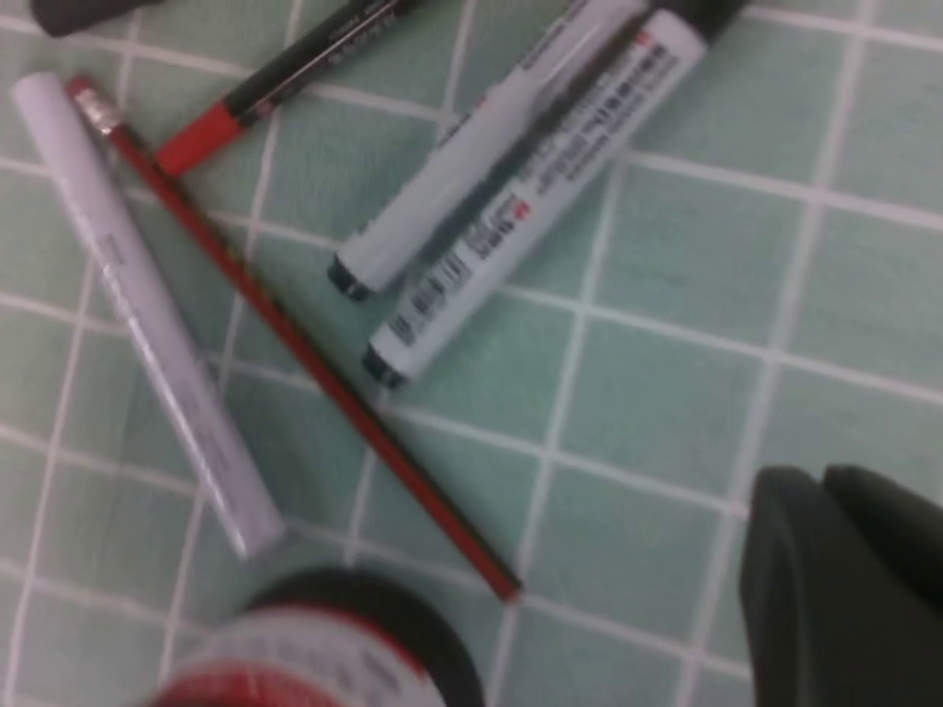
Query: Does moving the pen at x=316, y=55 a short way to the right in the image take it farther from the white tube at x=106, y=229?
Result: Yes.
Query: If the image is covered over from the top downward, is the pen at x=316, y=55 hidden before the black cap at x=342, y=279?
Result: Yes.
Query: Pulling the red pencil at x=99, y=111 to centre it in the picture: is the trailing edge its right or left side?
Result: Left.
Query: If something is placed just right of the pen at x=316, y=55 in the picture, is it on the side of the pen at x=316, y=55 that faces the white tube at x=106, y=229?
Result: No.
